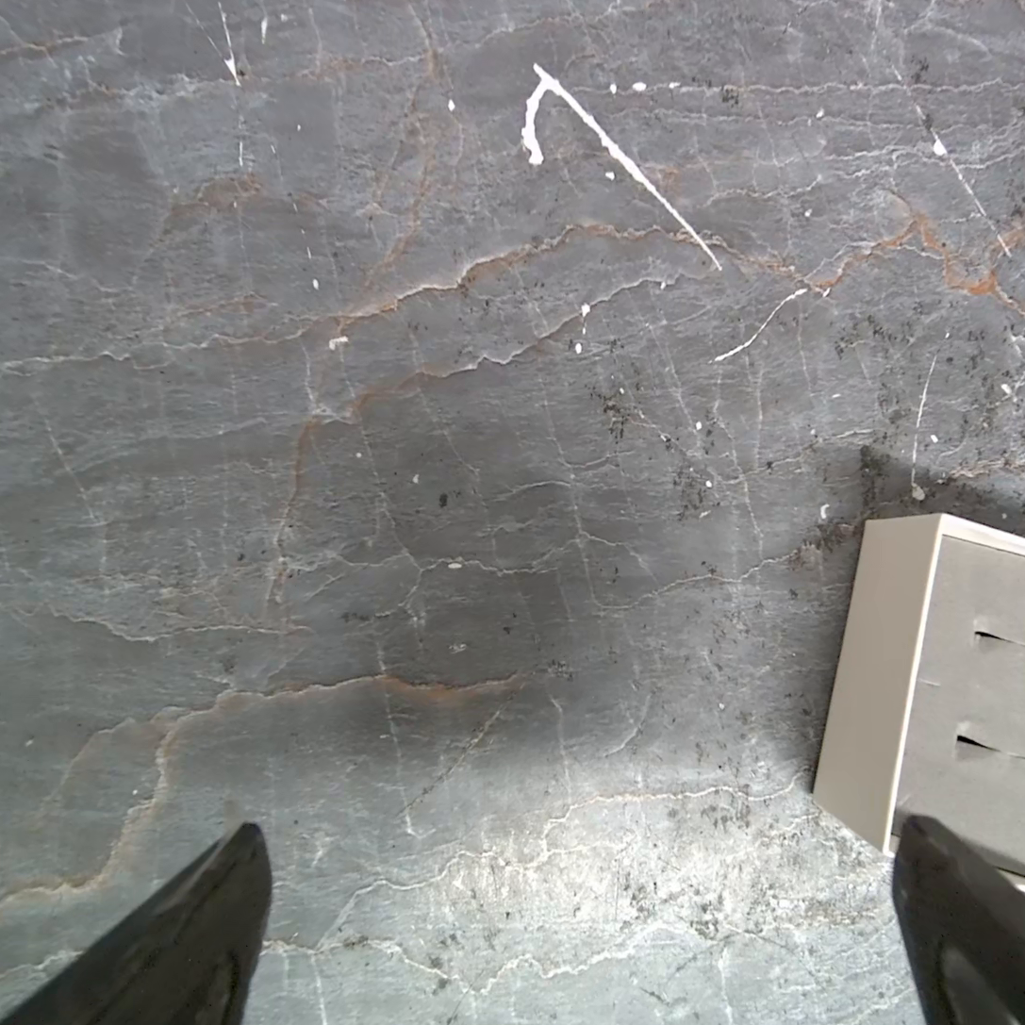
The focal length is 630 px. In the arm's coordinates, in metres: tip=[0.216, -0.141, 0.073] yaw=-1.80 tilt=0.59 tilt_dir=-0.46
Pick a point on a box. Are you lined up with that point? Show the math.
Box: pixel (1016, 665)
Going straight down, the gripper lands at: (544, 751)
Error right in the image: about 0.111 m
Error up in the image: about 0.021 m
Image right, in the arm's axes = (cos(yaw), sin(yaw)) = (cos(-1.80), sin(-1.80)) = (-0.227, -0.974)
Image up, in the arm's axes = (-sin(yaw), cos(yaw)) = (0.974, -0.227)
Move = error right * image right + error up * image up = 0.111 * (-0.227, -0.974) + 0.021 * (0.974, -0.227) = (-0.005, -0.113) m
Target = tip + move = (0.216, -0.141) + (-0.005, -0.113) = (0.211, -0.254) m
Length of the move = sqrt((-0.005)^2 + (-0.113)^2) = 0.113 m
Lined up (within 0.02 m)? 0.113 >= 0.02, so no
